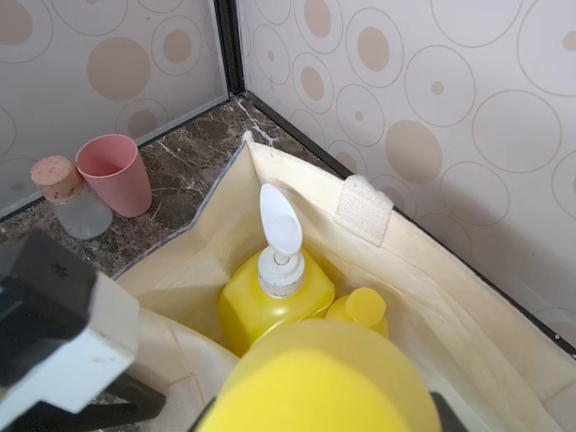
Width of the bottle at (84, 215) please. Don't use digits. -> Five centimetres.
